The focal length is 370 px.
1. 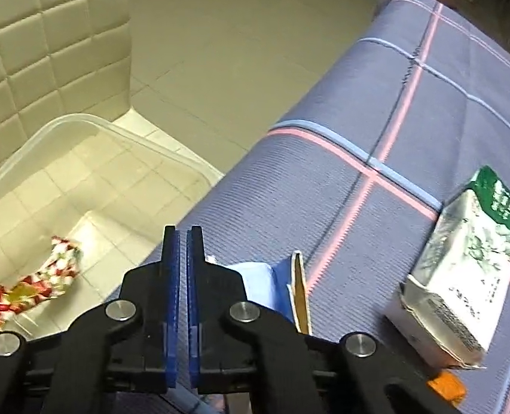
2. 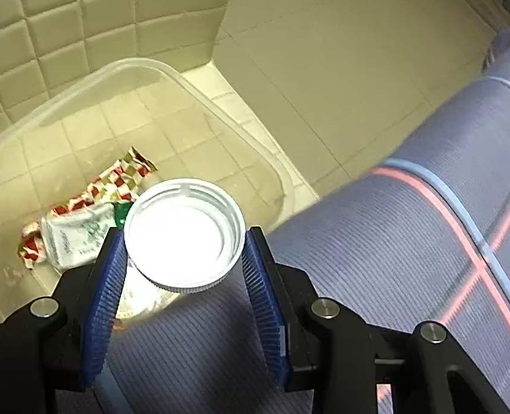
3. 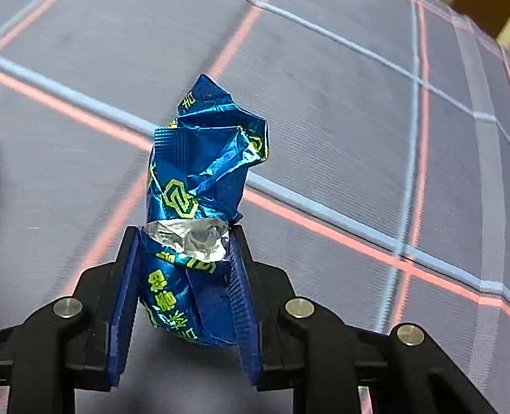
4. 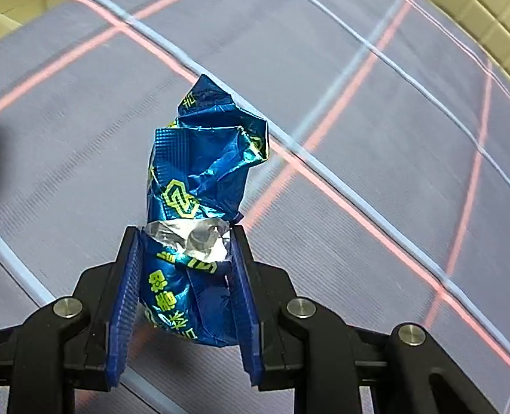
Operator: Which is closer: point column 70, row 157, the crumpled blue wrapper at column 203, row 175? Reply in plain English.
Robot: The crumpled blue wrapper at column 203, row 175, by the look of it.
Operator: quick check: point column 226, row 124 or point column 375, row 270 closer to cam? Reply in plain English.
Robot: Point column 226, row 124 is closest.
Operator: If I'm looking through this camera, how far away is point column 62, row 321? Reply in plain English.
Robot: About 6.8 centimeters.
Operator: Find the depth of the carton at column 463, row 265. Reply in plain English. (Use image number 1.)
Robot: 15.6 centimeters or so.
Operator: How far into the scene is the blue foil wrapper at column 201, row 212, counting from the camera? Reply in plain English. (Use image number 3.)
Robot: The blue foil wrapper at column 201, row 212 sits about 10.5 centimeters away.
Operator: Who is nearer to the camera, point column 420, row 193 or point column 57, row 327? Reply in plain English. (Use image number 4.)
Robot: Point column 57, row 327 is nearer the lens.
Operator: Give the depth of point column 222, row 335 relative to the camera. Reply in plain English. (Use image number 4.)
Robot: 10.8 centimeters or so.
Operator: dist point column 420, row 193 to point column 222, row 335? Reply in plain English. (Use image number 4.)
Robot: About 22.4 centimeters, straight-line.
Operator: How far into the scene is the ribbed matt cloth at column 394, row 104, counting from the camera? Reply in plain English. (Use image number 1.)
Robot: It's roughly 26.9 centimeters from the lens.
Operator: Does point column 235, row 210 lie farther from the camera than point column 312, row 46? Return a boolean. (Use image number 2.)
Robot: False
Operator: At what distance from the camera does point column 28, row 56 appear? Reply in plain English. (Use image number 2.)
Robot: The depth is 32.8 centimeters.
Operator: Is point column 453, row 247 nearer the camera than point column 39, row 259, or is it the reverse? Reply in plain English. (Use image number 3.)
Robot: Point column 39, row 259 is closer to the camera.
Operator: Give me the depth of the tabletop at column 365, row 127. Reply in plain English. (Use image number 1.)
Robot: Approximately 24.6 centimeters.
